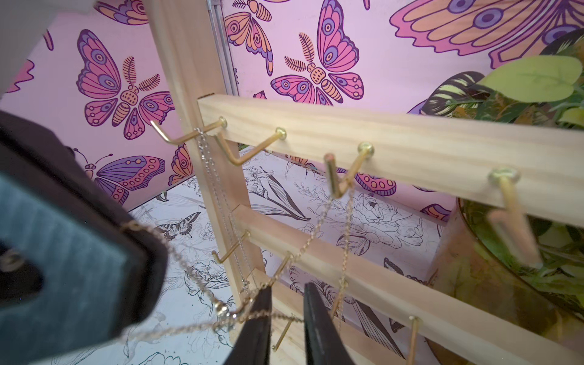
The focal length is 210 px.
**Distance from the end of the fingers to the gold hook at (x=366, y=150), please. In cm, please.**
Around 7.0 cm

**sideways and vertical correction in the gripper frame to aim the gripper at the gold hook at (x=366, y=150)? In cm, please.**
2.9 cm to the right, then 6.2 cm up

